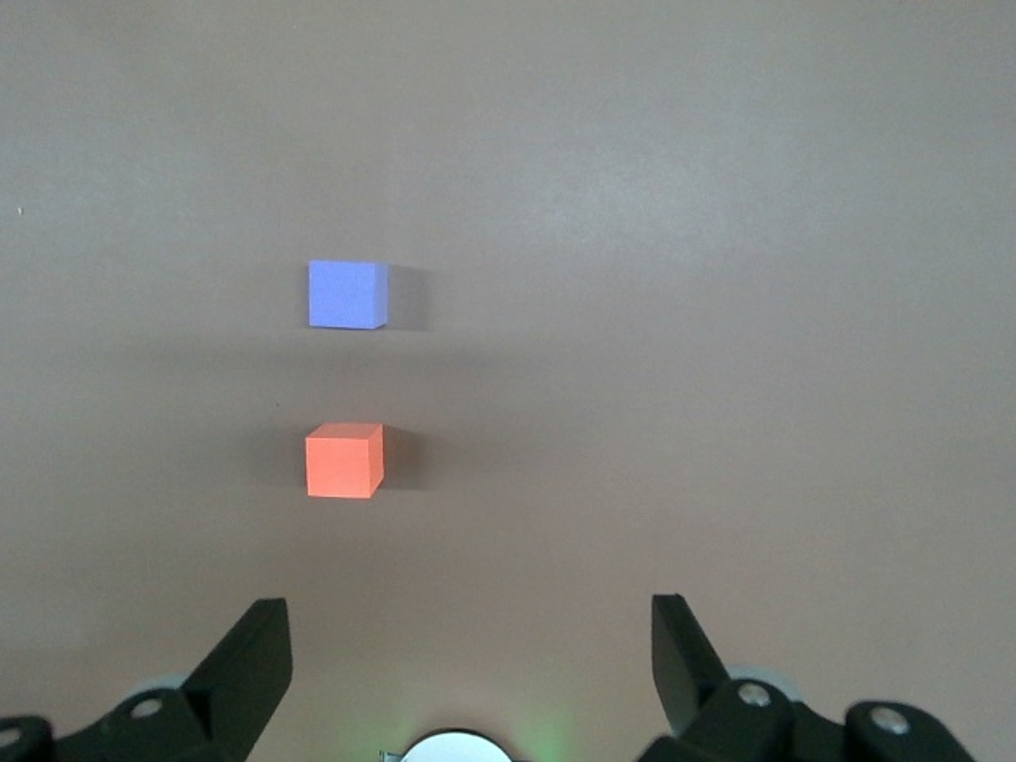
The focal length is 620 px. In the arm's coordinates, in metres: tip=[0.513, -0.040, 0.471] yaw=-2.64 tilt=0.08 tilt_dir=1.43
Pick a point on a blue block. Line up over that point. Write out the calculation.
Blue block: pixel (346, 289)
Spot straight below the gripper: (519, 358)
Offset right in the picture ≈ -0.153 m
Offset up in the picture ≈ 0.074 m
Picture right, in the arm's axes = (cos(yaw), sin(yaw)) = (cos(-2.64), sin(-2.64)) = (-0.877, -0.481)
Picture up, in the arm's axes = (-sin(yaw), cos(yaw)) = (0.481, -0.877)
Move = offset right * picture right + offset up * picture up = -0.153 * (-0.877, -0.481) + 0.074 * (0.481, -0.877) = (0.170, 0.009) m
Goal = tip + move = (0.513, -0.040) + (0.170, 0.009) = (0.683, -0.031) m
Length of the move = sqrt(0.170^2 + 0.009^2) = 0.170 m
Already lined up (within 0.02 m)? 0.170 >= 0.02, so no
